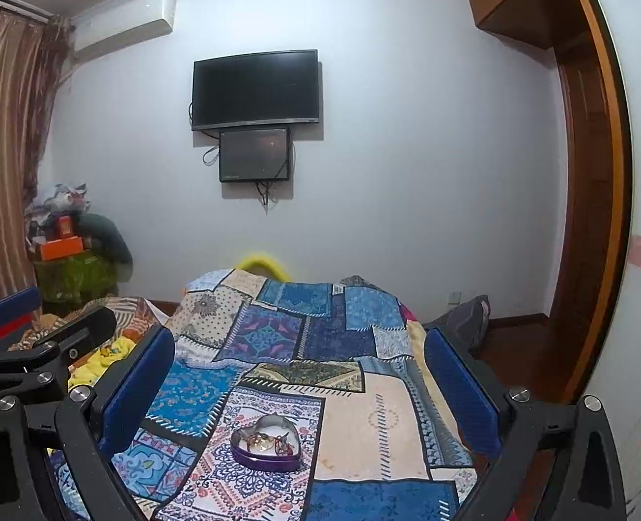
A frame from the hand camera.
Input: distance camera the surface at column 438, row 425
[a] 0.23 metres [b] 0.46 metres [c] 0.64 metres [d] 0.33 metres
Output: [b]
Input: Looking at this photo, would you say the surface at column 504, row 135 is nearer to the camera than the surface at column 289, row 354?
[a] No [b] Yes
Output: [a]
Input: Could you work out the distance between the surface at column 388, row 262 and the surface at column 542, row 135?
[a] 1.43 metres [b] 2.34 metres [c] 0.88 metres
Output: [a]
Input: What's the spatial distance between the surface at column 504, row 135 and the surface at column 210, row 498?
[a] 0.65 metres [b] 1.18 metres [c] 2.13 metres
Output: [c]
Input: distance from the surface at column 438, row 425 to the surface at column 345, row 267?
[a] 6.67 metres [b] 1.35 metres [c] 3.92 metres [d] 2.30 metres
Output: [b]
Input: What's the depth of the surface at column 388, row 262 in this frame?
[a] 1.78 metres [b] 1.11 metres
Output: [a]
Input: Give me the depth of the surface at column 210, row 498.
[a] 0.18 metres [b] 0.28 metres
Output: [b]
Input: The surface at column 542, row 135: more than 0.7 metres from the lens or not?
[a] Yes [b] No
Output: [a]
